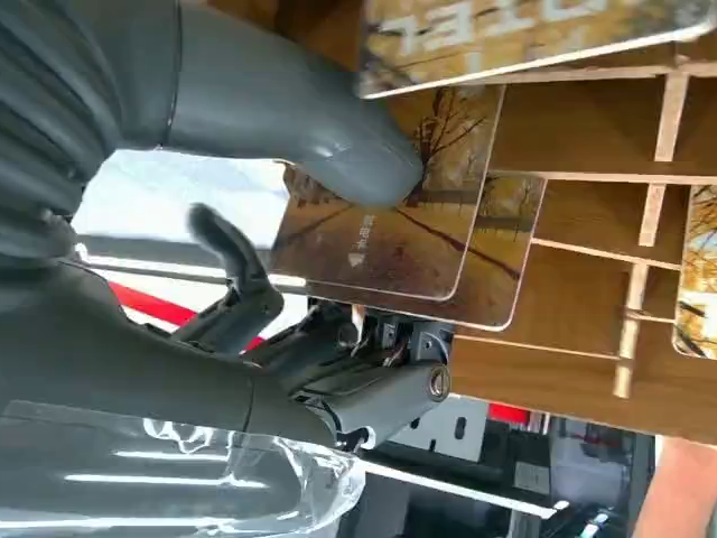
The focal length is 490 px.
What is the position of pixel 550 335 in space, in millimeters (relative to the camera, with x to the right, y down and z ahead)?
(62, 22, 152)

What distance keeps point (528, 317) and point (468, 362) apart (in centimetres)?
4.4

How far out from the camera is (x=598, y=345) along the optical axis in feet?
0.472

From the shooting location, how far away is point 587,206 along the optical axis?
4.79 inches

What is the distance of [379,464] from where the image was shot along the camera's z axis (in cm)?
102.8

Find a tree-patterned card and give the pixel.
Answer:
(400, 248)

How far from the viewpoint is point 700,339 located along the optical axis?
0.097 metres

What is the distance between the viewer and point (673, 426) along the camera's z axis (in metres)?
0.156

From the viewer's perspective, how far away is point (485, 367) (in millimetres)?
190

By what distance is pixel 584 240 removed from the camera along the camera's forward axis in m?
0.119

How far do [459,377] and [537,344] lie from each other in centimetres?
4.8

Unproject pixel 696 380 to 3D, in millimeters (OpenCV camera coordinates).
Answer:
(117, 39, 156)

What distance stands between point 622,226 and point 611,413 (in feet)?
0.277

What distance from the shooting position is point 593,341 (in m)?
0.145
